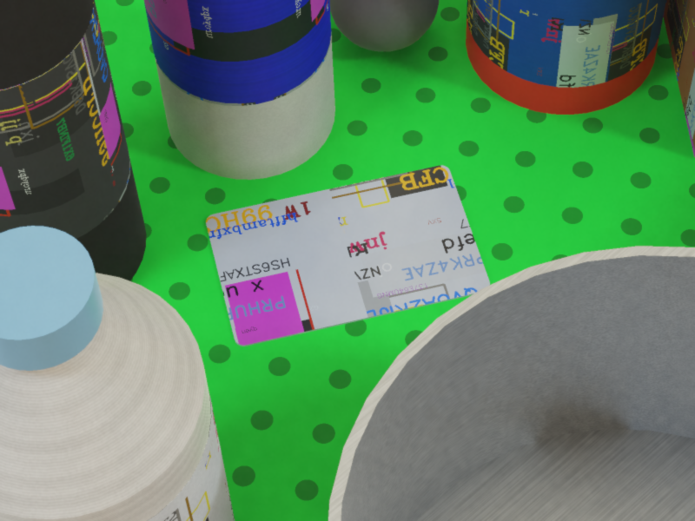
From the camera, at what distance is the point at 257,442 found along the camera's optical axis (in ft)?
1.688

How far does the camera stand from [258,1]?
50.1cm

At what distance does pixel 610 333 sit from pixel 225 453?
0.420ft

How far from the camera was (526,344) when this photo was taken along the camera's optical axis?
45.9 centimetres

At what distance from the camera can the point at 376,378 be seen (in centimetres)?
52.6

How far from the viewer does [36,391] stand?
0.370 meters

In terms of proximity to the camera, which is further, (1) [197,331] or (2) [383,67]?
(2) [383,67]

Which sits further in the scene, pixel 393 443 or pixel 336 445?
pixel 336 445

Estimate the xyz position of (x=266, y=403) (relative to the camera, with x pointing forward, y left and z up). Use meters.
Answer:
(0.522, 0.026, -0.045)

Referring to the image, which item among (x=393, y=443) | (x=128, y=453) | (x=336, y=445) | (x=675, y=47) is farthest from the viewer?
(x=675, y=47)

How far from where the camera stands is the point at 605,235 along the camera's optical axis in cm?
55.5

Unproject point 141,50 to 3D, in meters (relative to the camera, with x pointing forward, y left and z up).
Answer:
(0.607, 0.076, 0.077)

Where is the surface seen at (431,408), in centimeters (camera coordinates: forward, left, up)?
(45.1, -2.3, -4.0)

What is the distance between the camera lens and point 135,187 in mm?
537

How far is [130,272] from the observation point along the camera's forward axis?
547 millimetres

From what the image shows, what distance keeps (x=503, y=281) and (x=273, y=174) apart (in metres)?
0.159

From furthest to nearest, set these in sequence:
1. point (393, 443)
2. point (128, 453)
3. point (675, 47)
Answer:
point (675, 47), point (393, 443), point (128, 453)

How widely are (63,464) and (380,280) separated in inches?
7.47

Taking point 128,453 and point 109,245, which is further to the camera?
point 109,245

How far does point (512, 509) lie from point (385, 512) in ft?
0.169

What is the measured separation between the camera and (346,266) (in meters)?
0.550

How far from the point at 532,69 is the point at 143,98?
0.459 feet

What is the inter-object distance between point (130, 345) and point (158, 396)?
14 millimetres
